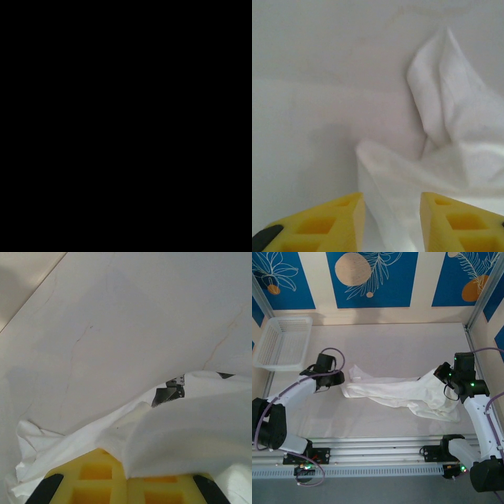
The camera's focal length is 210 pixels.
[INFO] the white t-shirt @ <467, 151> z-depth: 14 cm
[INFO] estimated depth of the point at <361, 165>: 15 cm
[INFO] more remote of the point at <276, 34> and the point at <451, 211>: the point at <276, 34>
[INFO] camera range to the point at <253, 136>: 15 cm
